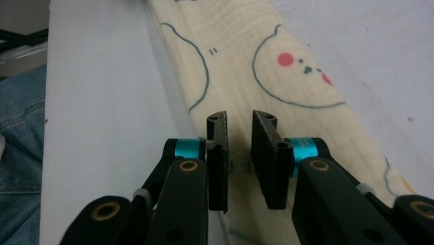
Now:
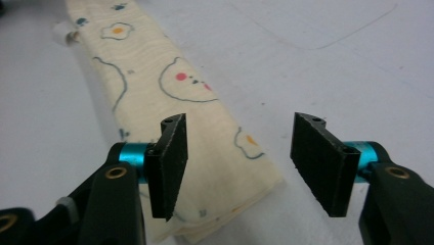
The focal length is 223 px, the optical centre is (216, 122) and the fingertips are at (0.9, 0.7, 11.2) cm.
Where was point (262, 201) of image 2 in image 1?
out of view
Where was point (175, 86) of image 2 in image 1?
[277, 76]
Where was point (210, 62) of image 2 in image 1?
[321, 40]
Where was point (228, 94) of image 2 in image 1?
[352, 95]
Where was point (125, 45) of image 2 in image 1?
[203, 7]
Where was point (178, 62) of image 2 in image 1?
[280, 34]
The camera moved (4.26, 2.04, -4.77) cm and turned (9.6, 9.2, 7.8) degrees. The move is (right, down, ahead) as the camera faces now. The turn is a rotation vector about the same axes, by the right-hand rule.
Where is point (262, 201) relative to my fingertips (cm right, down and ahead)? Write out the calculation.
In image 1: out of view, so can't triangulate
Depth by eye ≈ 13.0 cm
Right of the camera = (x - centre x) * depth / focal length = (262 - 216) * 13.0 / 223 = 2.7 cm
Down from the camera = (y - centre y) * depth / focal length = (201 - 122) * 13.0 / 223 = 4.6 cm
From the fingertips = (right, down, depth) - fingertips = (2.7, 4.6, 13.0) - (0.9, 0.7, 11.2) = (1.8, 3.9, 1.8) cm
Is that point where the fingertips would close? no
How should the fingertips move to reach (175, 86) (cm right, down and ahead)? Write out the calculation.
In image 1: (277, 76)
Lens distortion: small
With the camera's turn undone = (277, 76) rotated by (-9.6, -9.2, -7.8) degrees = (235, 110)
Parallax in x = 235 - 175 = 60 px
Pixels from centre = 235 - 216 = 19 px
Depth = (focal length * move right - pixels from centre * move ahead) / parallax = (223 * 4.26 - 19 * (-4.77)) / 60 = (949.98 - (-90.63)) / 60 = 1040.61 / 60 = 17.3 cm
Right of the camera = (x - centre x) * depth / focal length = (175 - 216) * 17.3 / 223 = -3.2 cm
Down from the camera = (y - centre y) * depth / focal length = (86 - 122) * 17.3 / 223 = -2.8 cm
From the fingertips = (right, down, depth) - fingertips = (-3.2, -2.8, 17.3) - (0.9, 0.7, 11.2) = (-4.1, -3.5, 6.1) cm
Is that point where the fingertips would close? no
